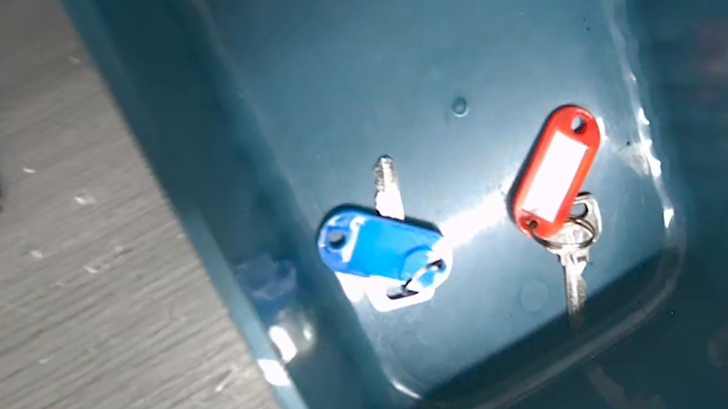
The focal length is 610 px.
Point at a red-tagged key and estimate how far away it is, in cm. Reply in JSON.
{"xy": [565, 151], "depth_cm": 22.6}
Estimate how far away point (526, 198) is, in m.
0.225
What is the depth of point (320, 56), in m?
0.202
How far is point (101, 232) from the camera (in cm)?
19.9
